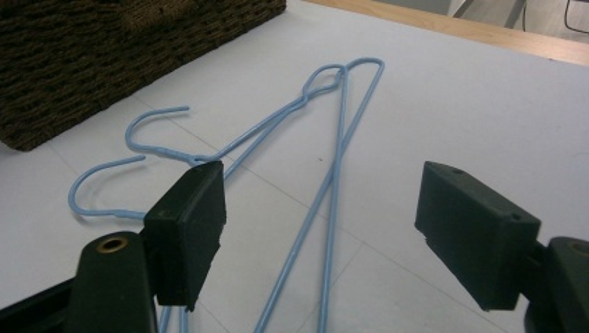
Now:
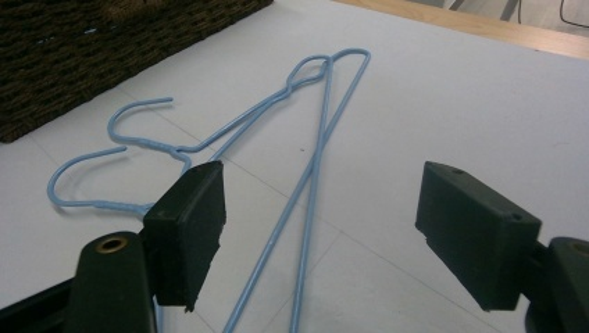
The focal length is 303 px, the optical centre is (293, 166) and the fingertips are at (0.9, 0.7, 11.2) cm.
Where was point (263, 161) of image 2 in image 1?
[282, 171]
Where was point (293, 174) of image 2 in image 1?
[313, 184]
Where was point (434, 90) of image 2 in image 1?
[448, 100]
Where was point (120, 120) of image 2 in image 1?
[137, 128]
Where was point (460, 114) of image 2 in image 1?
[475, 123]
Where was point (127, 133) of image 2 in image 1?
[144, 142]
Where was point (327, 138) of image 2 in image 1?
[345, 147]
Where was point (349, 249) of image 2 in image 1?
[372, 260]
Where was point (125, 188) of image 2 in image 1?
[144, 197]
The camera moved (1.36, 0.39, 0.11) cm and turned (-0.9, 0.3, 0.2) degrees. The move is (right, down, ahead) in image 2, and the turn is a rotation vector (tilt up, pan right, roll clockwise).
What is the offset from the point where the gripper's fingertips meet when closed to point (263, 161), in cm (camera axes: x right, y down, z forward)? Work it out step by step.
In image 1: (282, 171)
Lens distortion: small
With the camera's turn undone = (282, 171) rotated by (0.9, -0.3, -0.2) degrees = (280, 166)
Disparity in x = 280 − 263 = 17 px
Pixels from centre = 280 − 293 = -13 px
Depth = (focal length × move right − pixels from centre × move ahead) ÷ disparity = (303 × 1.36 − (-13) × 0.11) ÷ 17 = (412.08 − (-1.43)) ÷ 17 = 413.51 ÷ 17 = 24.3 cm
Right of the camera = (x − centre x) × depth ÷ focal length = (263 − 293) × 24.3 ÷ 303 = -2.4 cm
Down from the camera = (y − centre y) × depth ÷ focal length = (161 − 166) × 24.3 ÷ 303 = -0.4 cm
Offset = (right, down, depth) − fingertips = (-2.4, -0.4, 24.3) − (0.9, 0.7, 11.2) = (-3.3, -1.1, 13.1) cm
Would closing now pinch that exact spot? no
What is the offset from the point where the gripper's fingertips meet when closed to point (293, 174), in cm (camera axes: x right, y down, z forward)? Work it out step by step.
In image 1: (313, 184)
Lens distortion: small
With the camera's turn undone = (313, 184) rotated by (0.9, -0.3, -0.2) degrees = (311, 179)
Disparity in x = 311 − 293 = 18 px
Pixels from centre = 311 − 293 = 18 px
Depth = (focal length × move right − pixels from centre × move ahead) ÷ disparity = (303 × 1.36 − 18 × 0.11) ÷ 18 = (412.08 − 1.98) ÷ 18 = 410.1 ÷ 18 = 22.8 cm
Right of the camera = (x − centre x) × depth ÷ focal length = (293 − 293) × 22.8 ÷ 303 = 0.0 cm
Down from the camera = (y − centre y) × depth ÷ focal length = (174 − 166) × 22.8 ÷ 303 = 0.6 cm
Offset = (right, down, depth) − fingertips = (0.0, 0.6, 22.8) − (0.9, 0.7, 11.2) = (-0.9, -0.1, 11.6) cm
Would closing now pinch that exact spot? no
